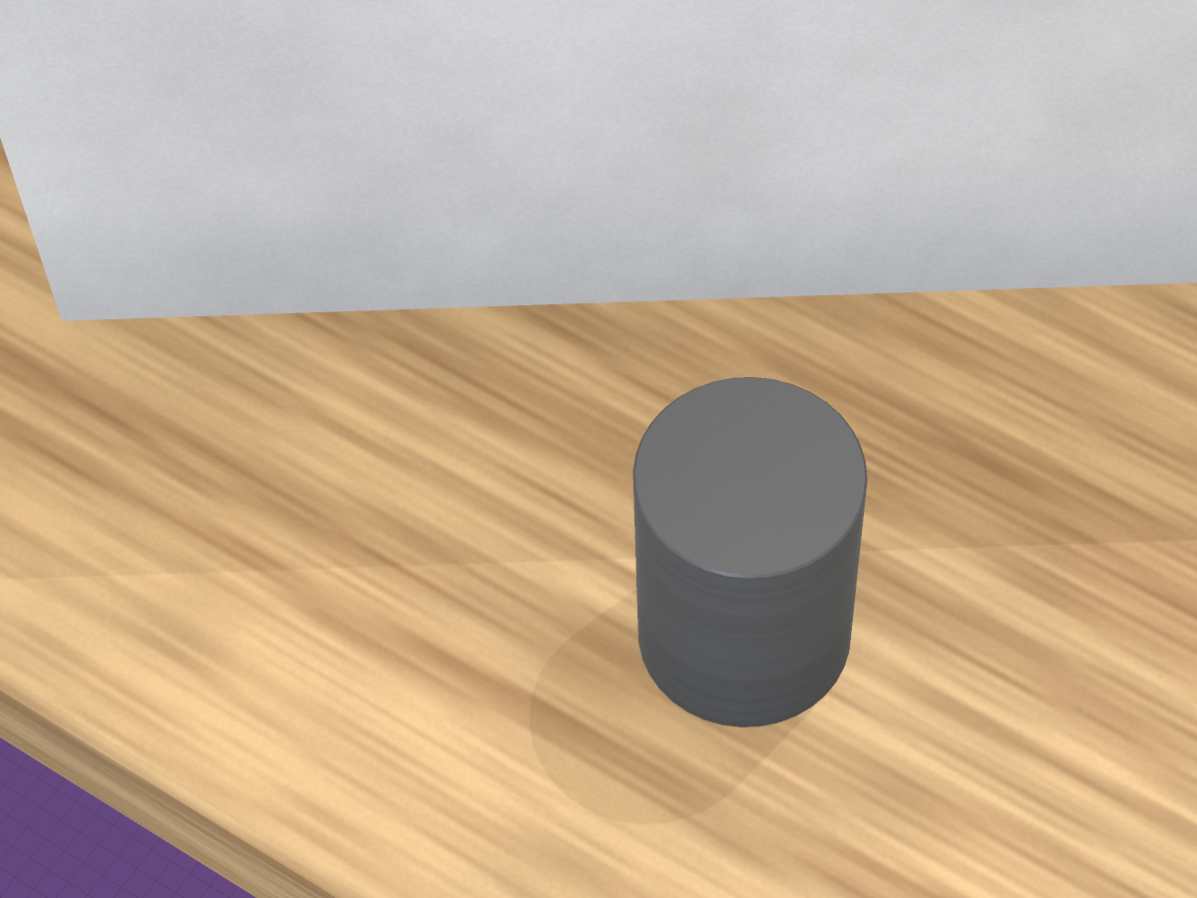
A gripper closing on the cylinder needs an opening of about 0.034 m.
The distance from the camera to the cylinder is 0.428 m.
